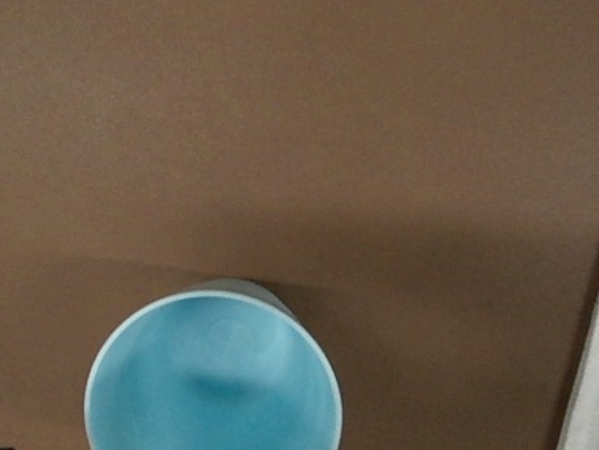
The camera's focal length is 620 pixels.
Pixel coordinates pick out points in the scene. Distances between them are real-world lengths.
**Question:** Distance from the spot at [425, 70] to the spot at [469, 122]?
**Answer:** 2.7 cm

**Question:** Distance from the spot at [473, 365] to the spot at [346, 366]?
**Answer:** 5.3 cm

**Question:** Distance from the spot at [568, 371] to the spot at [308, 105]?
**Answer:** 15.5 cm

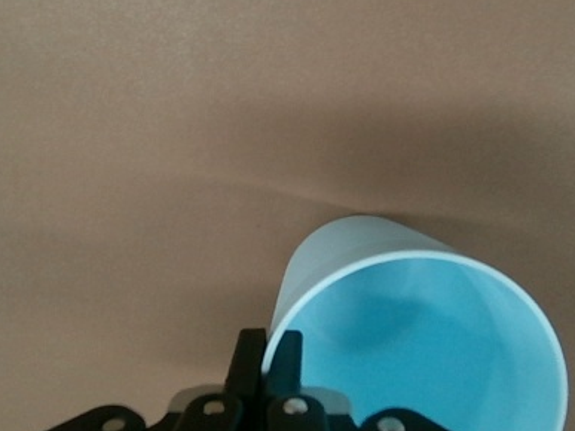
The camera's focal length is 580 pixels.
**Question:** Distance from the spot at [242, 190] to the spot at [52, 195]?
**Answer:** 7.4 cm

**Question:** Distance from the spot at [498, 394] to the spot at [165, 171]?
**Answer:** 13.8 cm

**Question:** Distance from the spot at [557, 306] to the spot at [569, 259]?
**Answer:** 2.0 cm

